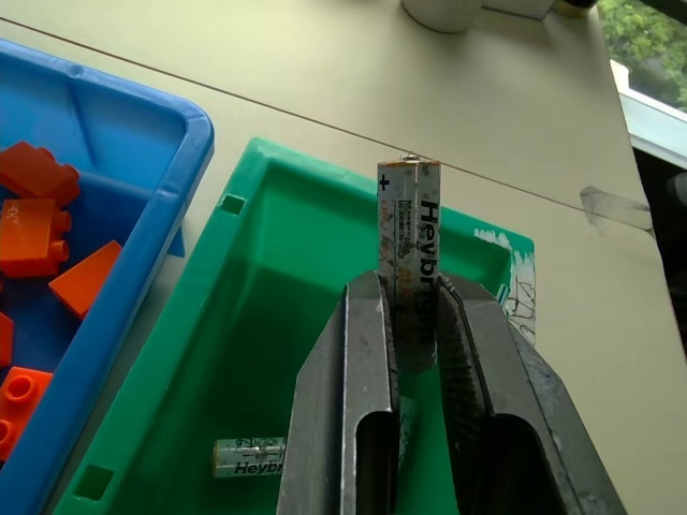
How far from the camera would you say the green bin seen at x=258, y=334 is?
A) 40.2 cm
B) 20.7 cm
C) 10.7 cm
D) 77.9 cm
B

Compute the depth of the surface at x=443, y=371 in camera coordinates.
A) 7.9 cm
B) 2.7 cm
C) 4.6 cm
A

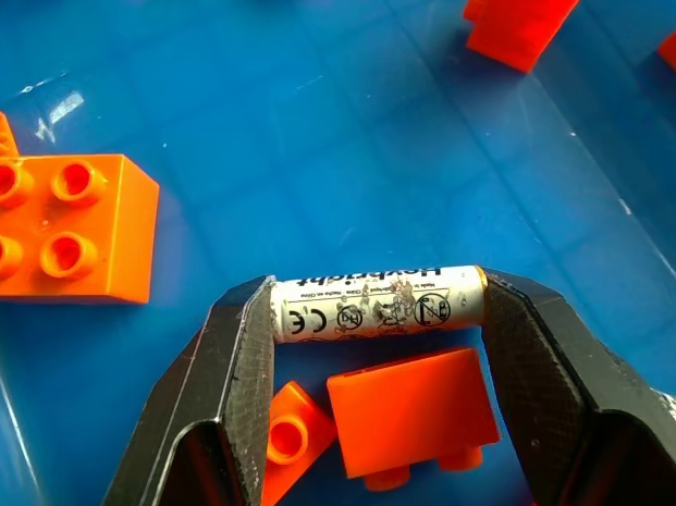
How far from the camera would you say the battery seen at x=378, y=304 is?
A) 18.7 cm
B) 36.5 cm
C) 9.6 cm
C

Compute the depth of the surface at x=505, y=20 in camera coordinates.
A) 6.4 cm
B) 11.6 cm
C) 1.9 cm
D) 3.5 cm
B

